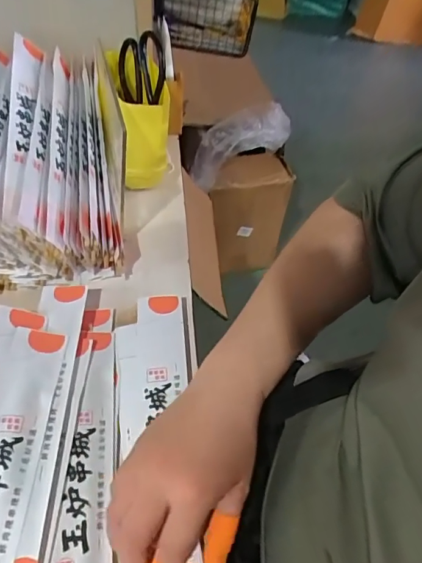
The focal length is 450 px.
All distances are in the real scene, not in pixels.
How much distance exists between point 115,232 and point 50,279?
0.270 feet

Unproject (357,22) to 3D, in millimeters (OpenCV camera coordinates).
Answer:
(690, -1219, 2109)

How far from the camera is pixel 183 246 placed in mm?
523

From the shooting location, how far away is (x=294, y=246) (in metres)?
0.378

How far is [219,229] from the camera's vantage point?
110.7 cm

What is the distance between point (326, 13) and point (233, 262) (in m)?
1.749

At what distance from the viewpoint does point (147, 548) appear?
0.288 meters

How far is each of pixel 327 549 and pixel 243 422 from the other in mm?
94

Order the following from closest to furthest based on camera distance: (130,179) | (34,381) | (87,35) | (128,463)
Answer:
(128,463) < (34,381) < (130,179) < (87,35)

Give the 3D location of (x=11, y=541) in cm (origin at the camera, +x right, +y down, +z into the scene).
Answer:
(-13.3, 17.4, 29.9)

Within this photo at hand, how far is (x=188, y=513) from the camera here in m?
0.292

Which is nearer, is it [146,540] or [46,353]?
[146,540]

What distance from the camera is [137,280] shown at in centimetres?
48.3

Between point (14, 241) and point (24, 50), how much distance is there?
236mm

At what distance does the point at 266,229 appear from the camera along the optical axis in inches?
46.19

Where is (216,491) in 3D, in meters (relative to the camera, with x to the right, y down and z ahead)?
(0.004, 0.141, 0.301)

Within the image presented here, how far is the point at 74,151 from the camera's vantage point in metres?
0.495

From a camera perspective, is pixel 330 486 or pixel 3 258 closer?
pixel 330 486

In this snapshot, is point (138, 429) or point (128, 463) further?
point (138, 429)

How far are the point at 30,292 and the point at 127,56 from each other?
0.299 meters

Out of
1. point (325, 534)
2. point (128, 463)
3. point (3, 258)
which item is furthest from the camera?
point (3, 258)

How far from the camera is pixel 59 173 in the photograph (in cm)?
45.7

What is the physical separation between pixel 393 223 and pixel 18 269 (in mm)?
353
